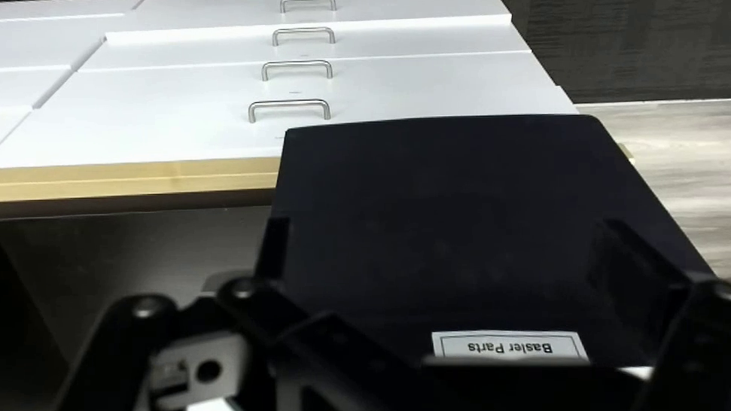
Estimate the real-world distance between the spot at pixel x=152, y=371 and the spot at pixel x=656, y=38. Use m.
1.65 m
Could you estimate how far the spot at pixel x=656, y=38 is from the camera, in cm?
146 cm
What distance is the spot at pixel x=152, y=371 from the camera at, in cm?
9 cm
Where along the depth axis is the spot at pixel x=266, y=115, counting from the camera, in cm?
74 cm
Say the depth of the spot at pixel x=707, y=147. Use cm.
168 cm
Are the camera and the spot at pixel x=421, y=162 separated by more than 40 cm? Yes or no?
yes
